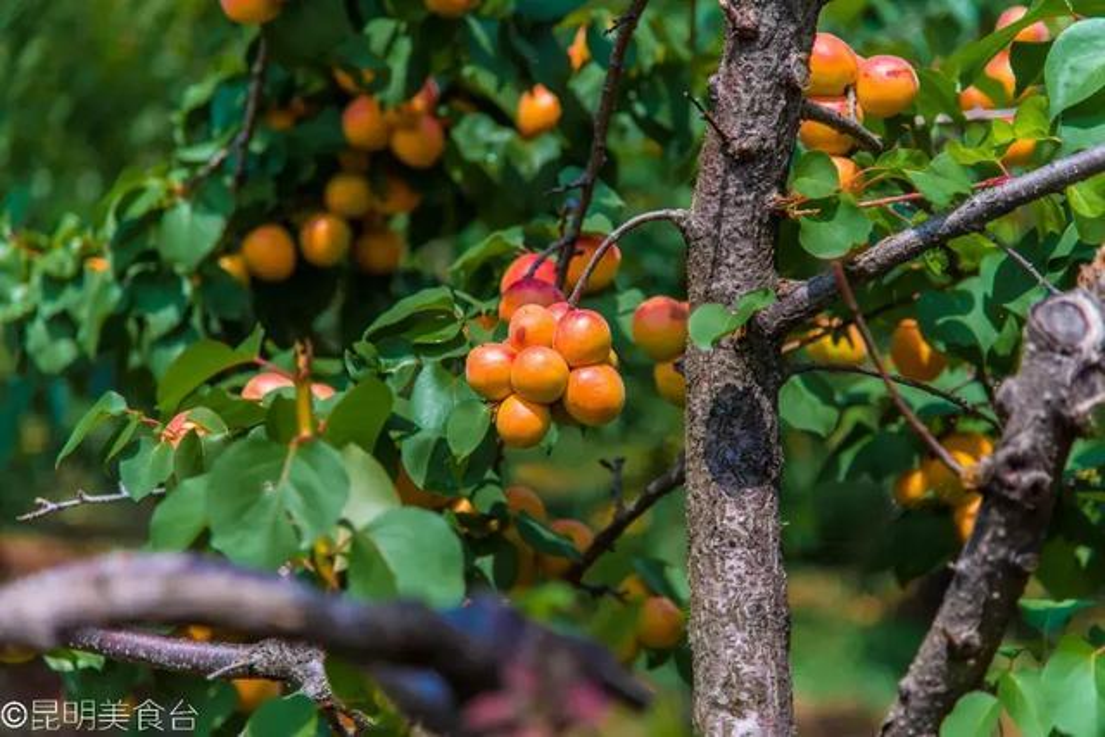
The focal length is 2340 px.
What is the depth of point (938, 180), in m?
1.496
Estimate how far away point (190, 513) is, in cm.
132.2
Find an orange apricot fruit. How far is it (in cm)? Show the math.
Pixel: (662, 327)
Opposite edges: (660, 297), (662, 361)
Span in the image = sqrt((662 - 660)^2 + (361 - 297)^2) = 64 px
Actual span: about 4.6 cm
Depth = focal length * actual span / span in the image = 2340 * 4.6 / 64 = 168.2 cm
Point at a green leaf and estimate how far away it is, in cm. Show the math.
Pixel: (408, 558)
Opposite edges: (351, 551), (463, 566)
Span in the image = sqrt((463 - 351)^2 + (566 - 551)^2) = 113 px
Actual span: about 6.1 cm
Depth = focal length * actual span / span in the image = 2340 * 6.1 / 113 = 126.3 cm
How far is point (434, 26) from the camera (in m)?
2.065
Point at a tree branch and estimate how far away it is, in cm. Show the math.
Pixel: (629, 516)
Opposite edges: (567, 577), (686, 459)
Span in the image = sqrt((686 - 567)^2 + (577 - 459)^2) = 168 px
Actual span: about 12.8 cm
Depth = focal length * actual span / span in the image = 2340 * 12.8 / 168 = 178.3 cm
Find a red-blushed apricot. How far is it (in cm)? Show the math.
Pixel: (527, 296)
Opposite edges: (499, 304), (560, 290)
Span in the image = sqrt((560 - 499)^2 + (304 - 290)^2) = 63 px
Actual span: about 4.3 cm
Depth = focal length * actual span / span in the image = 2340 * 4.3 / 63 = 159.7 cm
